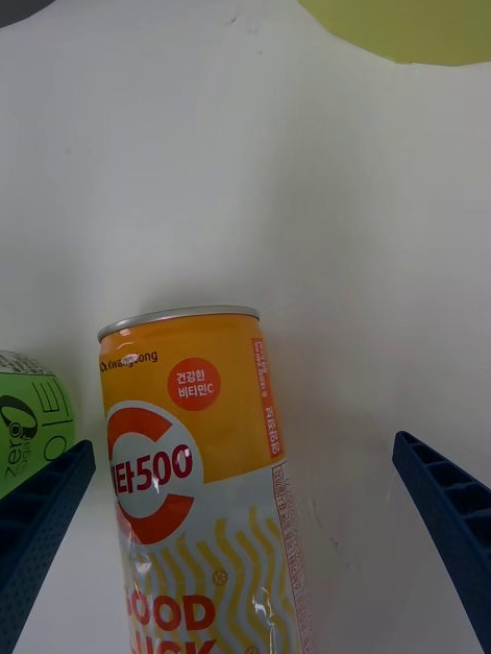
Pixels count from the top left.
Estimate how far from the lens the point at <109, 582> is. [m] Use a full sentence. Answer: Relative to the camera, the point at <109, 582> sits at a depth of 0.153 m.
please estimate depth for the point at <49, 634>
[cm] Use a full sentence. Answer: The estimated depth of the point at <49, 634> from the camera is 15.3 cm.
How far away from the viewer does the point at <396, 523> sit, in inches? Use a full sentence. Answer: Measured from the camera, the point at <396, 523> is 5.6 in away.
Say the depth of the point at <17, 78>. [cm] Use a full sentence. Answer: Looking through the camera, the point at <17, 78> is about 19.1 cm away.
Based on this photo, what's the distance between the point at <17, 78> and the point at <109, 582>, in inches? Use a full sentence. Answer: The point at <17, 78> and the point at <109, 582> are 8.8 in apart.
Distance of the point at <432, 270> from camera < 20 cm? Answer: Yes
